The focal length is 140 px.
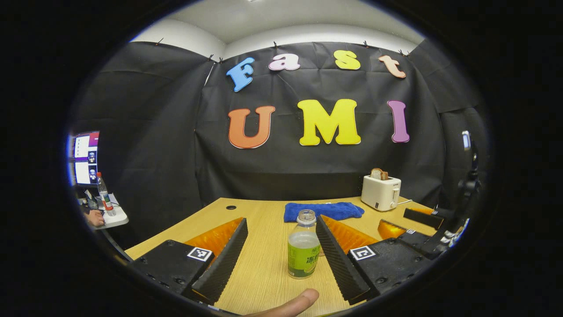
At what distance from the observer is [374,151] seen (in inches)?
24.66

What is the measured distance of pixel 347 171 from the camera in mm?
653

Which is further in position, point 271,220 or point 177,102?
point 177,102

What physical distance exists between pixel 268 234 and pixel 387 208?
0.511 meters

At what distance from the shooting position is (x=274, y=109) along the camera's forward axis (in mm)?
713

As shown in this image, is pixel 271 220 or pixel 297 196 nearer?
pixel 271 220

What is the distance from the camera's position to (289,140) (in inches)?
27.30

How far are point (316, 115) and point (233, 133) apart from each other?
0.463 metres

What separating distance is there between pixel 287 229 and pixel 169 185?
0.666 metres

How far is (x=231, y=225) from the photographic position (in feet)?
0.409

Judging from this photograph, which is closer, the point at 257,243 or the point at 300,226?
the point at 300,226

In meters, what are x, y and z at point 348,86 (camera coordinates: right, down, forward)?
(0.389, -0.483, 0.632)

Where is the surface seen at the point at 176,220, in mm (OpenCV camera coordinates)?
(-617, 404, 567)

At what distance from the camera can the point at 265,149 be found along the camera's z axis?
2.338 ft

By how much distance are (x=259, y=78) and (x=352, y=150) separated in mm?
737

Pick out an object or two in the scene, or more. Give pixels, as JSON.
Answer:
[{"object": "uncapped water bottle", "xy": [303, 251]}]

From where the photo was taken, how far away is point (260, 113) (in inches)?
28.60

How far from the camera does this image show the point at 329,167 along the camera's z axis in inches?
26.11
